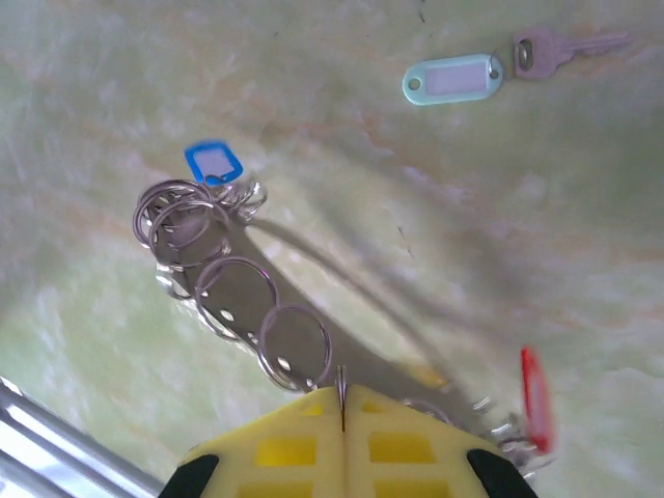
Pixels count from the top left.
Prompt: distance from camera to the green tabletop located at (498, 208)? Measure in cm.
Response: Approx. 21.1 cm.

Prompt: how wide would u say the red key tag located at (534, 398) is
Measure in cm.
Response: Approx. 1.4 cm.

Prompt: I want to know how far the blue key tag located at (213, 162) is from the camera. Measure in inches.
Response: Approx. 9.4 in.

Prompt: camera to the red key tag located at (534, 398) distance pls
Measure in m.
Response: Approx. 0.219 m.

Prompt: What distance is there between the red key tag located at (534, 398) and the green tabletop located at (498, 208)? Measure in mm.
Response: Approx. 106 mm.

